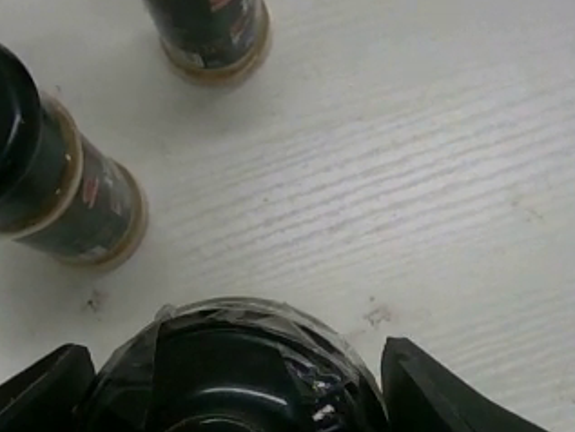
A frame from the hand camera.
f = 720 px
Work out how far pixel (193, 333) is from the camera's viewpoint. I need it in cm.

Close to 11.6 cm.

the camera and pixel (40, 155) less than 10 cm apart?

no

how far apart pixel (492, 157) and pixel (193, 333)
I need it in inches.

approx 6.4 in

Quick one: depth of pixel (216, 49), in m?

Somewhere near 0.231 m.

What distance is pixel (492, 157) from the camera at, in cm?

It's about 24.9 cm away.

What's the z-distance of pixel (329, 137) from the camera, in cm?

Its depth is about 25.3 cm.

